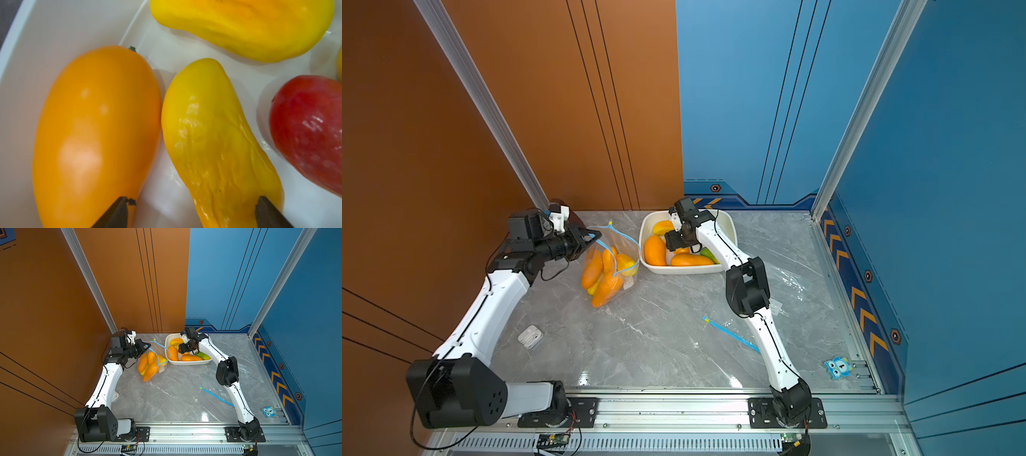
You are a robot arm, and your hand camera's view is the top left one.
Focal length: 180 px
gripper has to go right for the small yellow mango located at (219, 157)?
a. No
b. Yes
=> b
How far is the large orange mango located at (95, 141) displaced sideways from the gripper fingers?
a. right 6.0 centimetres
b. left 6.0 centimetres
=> b
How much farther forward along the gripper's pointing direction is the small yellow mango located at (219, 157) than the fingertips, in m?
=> 0.018 metres
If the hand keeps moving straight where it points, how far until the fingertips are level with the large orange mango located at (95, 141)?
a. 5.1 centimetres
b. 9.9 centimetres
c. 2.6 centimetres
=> c
